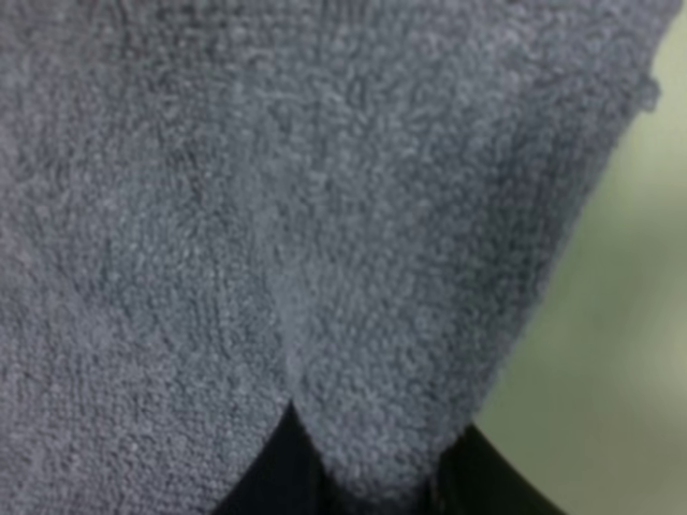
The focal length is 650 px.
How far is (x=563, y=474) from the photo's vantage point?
19.0 centimetres

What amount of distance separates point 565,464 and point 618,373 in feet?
0.100

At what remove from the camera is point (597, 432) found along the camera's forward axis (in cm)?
18.8

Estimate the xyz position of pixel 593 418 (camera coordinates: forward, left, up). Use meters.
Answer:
(0.186, -0.070, -0.045)

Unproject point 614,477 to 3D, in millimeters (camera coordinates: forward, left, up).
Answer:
(193, -79, -64)

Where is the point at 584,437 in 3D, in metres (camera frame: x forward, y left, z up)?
(0.188, -0.068, -0.051)

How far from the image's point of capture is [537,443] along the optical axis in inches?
7.31

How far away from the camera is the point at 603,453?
7.49 inches

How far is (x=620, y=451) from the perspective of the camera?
0.191 metres

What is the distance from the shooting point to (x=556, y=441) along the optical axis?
187 millimetres

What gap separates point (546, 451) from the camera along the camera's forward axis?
0.187 metres

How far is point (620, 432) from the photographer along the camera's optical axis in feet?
0.620

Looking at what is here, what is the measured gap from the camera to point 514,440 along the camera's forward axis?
0.605 feet
